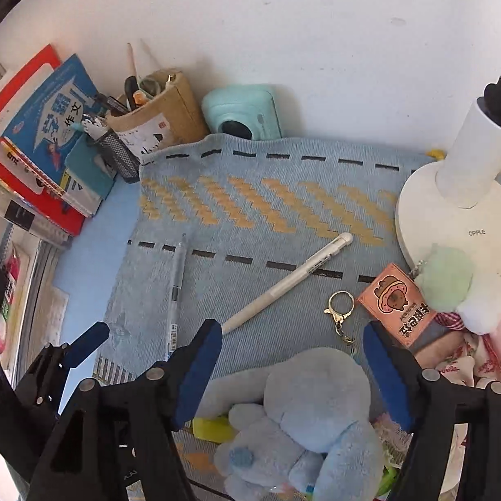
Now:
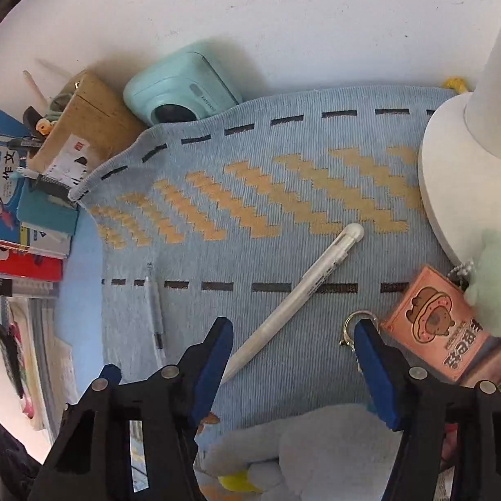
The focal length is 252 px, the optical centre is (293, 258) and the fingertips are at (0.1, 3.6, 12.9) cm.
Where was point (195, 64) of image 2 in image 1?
[266, 101]
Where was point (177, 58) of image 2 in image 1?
[253, 90]
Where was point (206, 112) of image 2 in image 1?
[260, 137]
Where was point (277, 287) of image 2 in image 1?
[285, 266]
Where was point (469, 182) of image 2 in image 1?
[430, 218]
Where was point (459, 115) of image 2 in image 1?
[432, 174]
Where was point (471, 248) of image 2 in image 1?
[425, 259]
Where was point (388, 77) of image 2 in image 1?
[391, 143]
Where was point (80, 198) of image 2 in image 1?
[145, 164]
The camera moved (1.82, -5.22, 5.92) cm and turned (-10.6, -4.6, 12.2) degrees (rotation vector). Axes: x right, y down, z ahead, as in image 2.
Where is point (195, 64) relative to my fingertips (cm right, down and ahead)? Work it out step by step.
Match in image 1: (266, 101)
Lens distortion: too large to triangulate
Estimated depth: about 12.0 cm
Right of the camera: about -6.4 cm
Down from the camera: about -12.8 cm
Offset = (right, down, depth) - fingertips = (-6.4, -12.8, 12.0) - (0.1, 3.6, 12.9) = (-6.5, -16.4, -0.9) cm
Between the fingers? no
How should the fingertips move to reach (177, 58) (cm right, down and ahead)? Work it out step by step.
Match in image 1: (253, 90)
Lens distortion: too large to triangulate
Estimated depth: about 11.8 cm
Right of the camera: about -8.0 cm
Down from the camera: about -13.8 cm
Offset = (right, down, depth) - fingertips = (-8.0, -13.8, 11.8) - (0.1, 3.6, 12.9) = (-8.1, -17.4, -1.1) cm
Between the fingers? no
